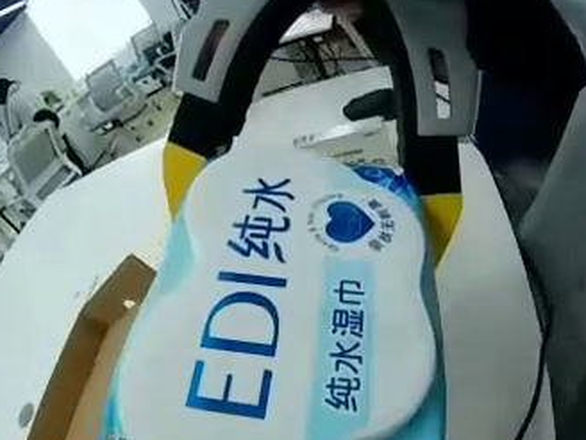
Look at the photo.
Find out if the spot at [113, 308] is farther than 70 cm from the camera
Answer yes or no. No
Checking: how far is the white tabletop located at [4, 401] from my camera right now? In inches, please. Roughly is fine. 16
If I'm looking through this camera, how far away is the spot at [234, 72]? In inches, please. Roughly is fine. 6
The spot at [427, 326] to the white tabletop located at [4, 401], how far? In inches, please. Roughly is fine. 25
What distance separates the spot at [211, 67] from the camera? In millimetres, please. 140
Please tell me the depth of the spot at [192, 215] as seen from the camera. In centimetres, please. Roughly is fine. 10
